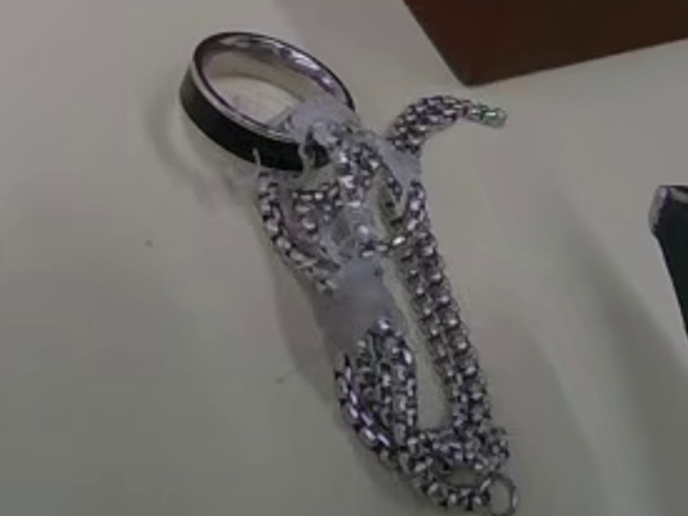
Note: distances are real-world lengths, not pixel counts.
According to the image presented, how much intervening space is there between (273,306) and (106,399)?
21 millimetres

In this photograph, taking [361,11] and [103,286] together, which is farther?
[361,11]

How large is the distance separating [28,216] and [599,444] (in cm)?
6.8

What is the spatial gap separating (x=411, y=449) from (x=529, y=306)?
0.025 meters

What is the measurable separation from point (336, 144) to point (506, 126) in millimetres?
29

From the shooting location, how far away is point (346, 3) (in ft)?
0.465

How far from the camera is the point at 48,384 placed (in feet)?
0.330

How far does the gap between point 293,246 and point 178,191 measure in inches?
0.59

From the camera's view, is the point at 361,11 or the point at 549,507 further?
the point at 361,11

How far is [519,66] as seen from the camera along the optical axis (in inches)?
5.55

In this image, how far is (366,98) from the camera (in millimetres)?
133

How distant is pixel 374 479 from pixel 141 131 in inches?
1.91

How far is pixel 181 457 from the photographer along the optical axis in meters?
0.101

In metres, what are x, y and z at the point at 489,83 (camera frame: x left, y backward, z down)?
(-0.020, -0.141, -0.025)

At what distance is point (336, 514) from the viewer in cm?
10.3

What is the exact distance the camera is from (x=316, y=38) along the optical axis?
5.36 inches

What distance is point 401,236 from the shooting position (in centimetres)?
12.2

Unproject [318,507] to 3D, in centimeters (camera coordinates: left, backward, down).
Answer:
(0.3, -10.3, 2.5)

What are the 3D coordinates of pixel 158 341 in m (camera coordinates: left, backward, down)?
(0.020, -0.106, 0.009)

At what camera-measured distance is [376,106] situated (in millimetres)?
133
